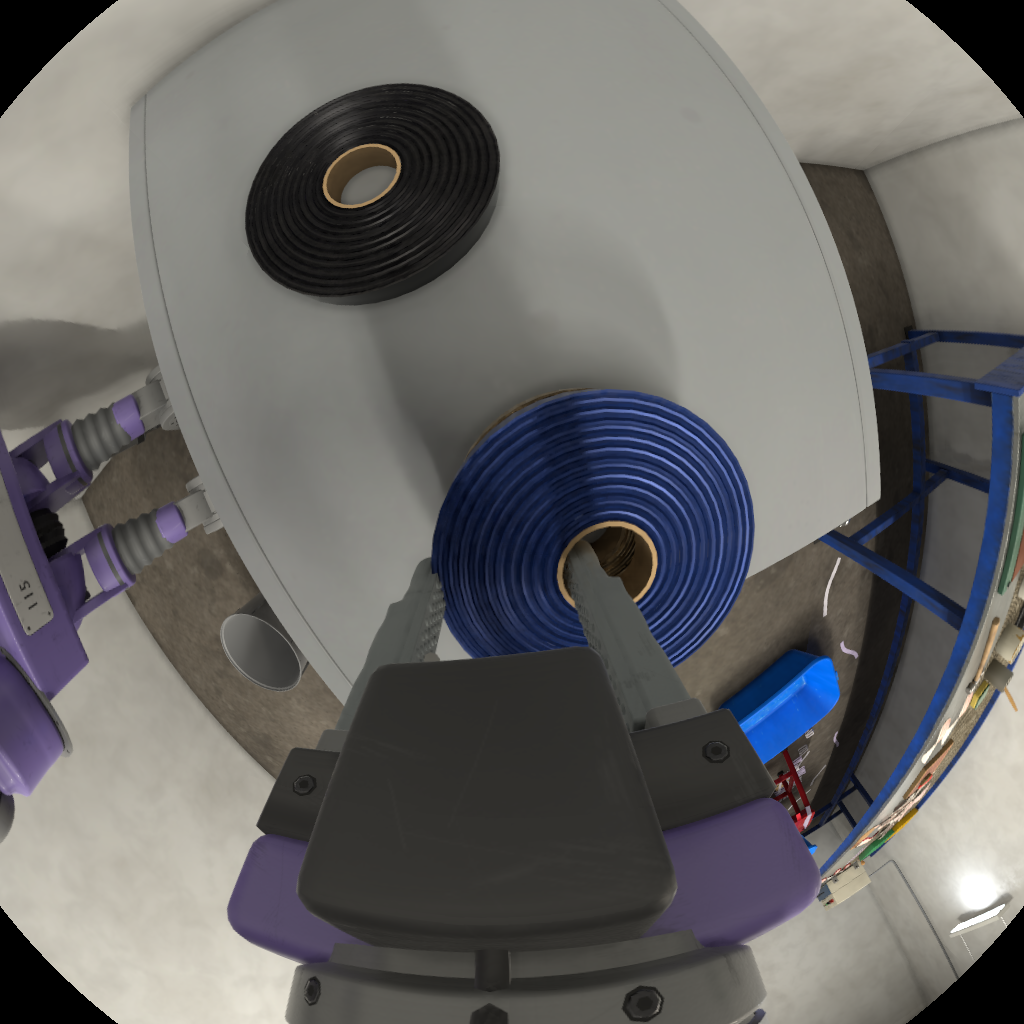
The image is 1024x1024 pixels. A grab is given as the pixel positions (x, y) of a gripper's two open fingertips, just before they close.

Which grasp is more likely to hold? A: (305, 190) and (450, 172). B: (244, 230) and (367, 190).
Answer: B

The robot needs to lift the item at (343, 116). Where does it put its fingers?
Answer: [[364, 195], [494, 249]]

